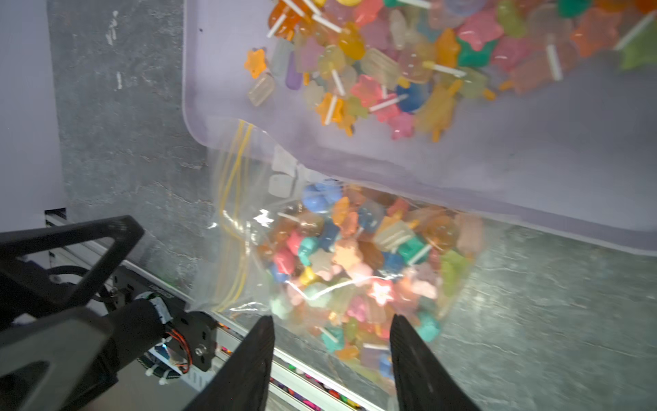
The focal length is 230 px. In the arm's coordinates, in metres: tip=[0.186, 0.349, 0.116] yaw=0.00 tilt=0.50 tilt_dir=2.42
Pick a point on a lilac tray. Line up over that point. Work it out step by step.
Lilac tray: pixel (546, 160)
Going straight down, the gripper lands at: (374, 256)
Error right in the picture ~ 0.101 m
Error up in the picture ~ 0.068 m
Picture right, in the arm's axes = (cos(yaw), sin(yaw)) = (cos(0.00), sin(0.00)) = (1.000, 0.000)
Picture up, in the arm's axes = (-sin(yaw), cos(yaw)) = (0.000, 1.000)
Move = error right * picture right + error up * picture up = 0.101 * (1.000, 0.000) + 0.068 * (0.000, 1.000) = (0.101, 0.068) m
New position = tip + move = (0.186, 0.349) + (0.101, 0.068) = (0.287, 0.417) m
Length of the move = sqrt(0.101**2 + 0.068**2) = 0.122 m
Lined up before moving (within 0.02 m)? 0.122 >= 0.02, so no
